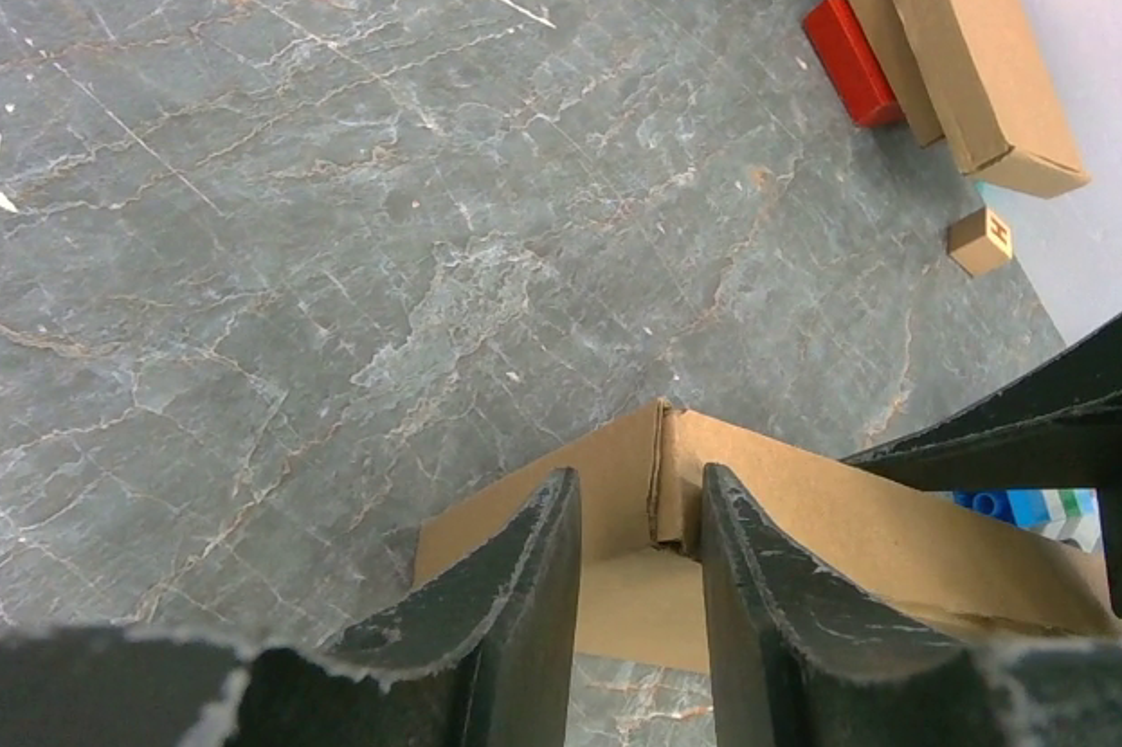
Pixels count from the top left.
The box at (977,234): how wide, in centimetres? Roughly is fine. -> I'd estimate 4 cm.
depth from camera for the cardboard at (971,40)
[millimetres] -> Looks like 458 mm.
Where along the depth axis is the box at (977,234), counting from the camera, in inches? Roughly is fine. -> 21 in or so.
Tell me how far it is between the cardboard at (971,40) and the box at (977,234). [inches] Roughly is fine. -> Approximately 5 in.
